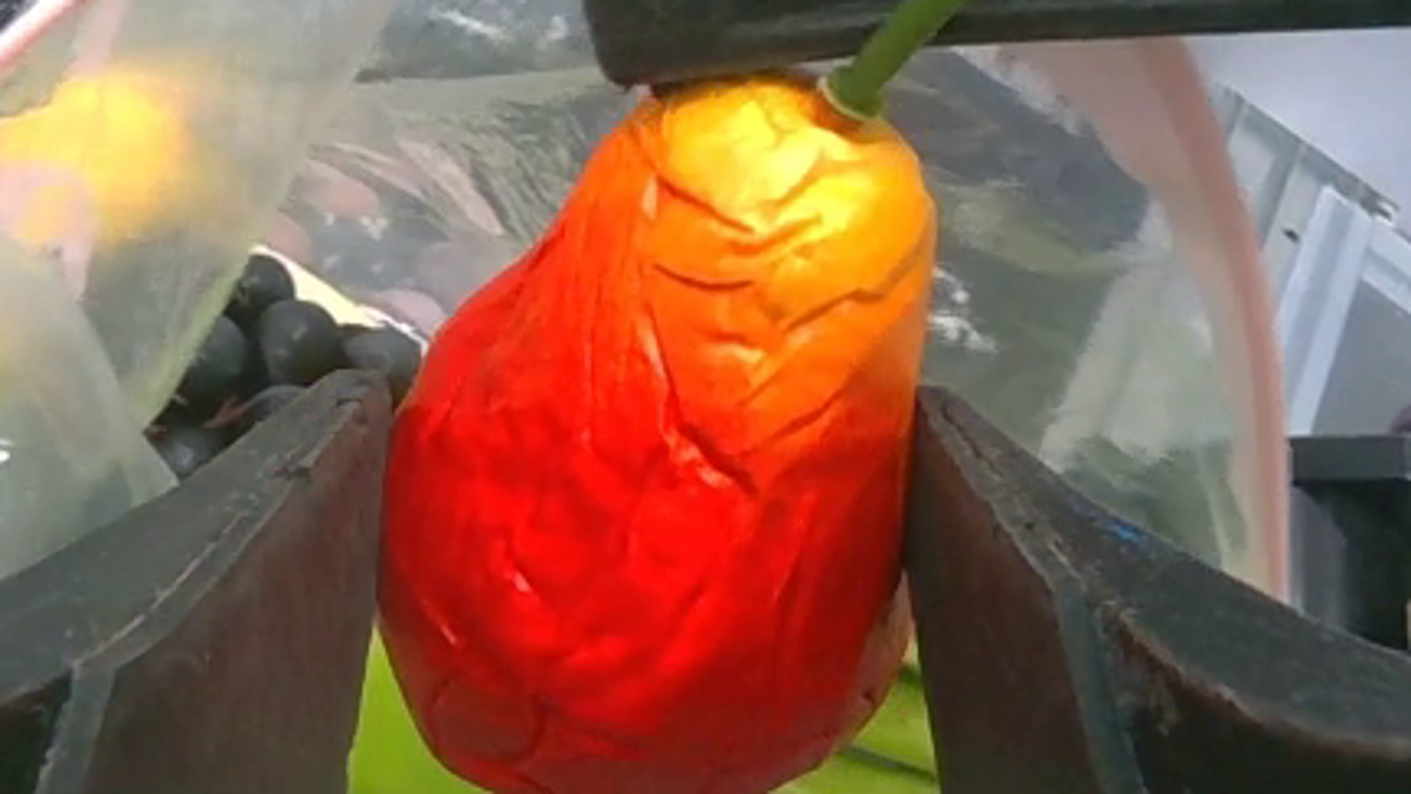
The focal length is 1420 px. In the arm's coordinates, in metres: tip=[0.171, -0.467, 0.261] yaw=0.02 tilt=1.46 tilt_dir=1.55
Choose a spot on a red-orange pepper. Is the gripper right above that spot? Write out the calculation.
Red-orange pepper: pixel (677, 272)
Where the gripper would land: (641, 420)
Error right in the picture ≈ -0.008 m, ignoring height (the point only appears right of the landing spot because of the viewpoint)
Error up in the picture ≈ -0.001 m
Picture right, in the arm's axes = (cos(yaw), sin(yaw)) = (cos(0.02), sin(0.02)) = (1.000, 0.020)
Picture up, in the arm's axes = (-sin(yaw), cos(yaw)) = (-0.020, 1.000)
Move = error right × picture right + error up × picture up = -0.008 × (1.000, 0.020) + (-0.001) × (-0.020, 1.000) = (-0.008, -0.001) m
Goal = tip + move = (0.171, -0.467) + (-0.008, -0.001) = (0.163, -0.468) m
Distance to move = √((-0.008)² + (-0.001)²) = 0.008 m
Lined up (within 0.02 m)? 0.008 < 0.02, so yes
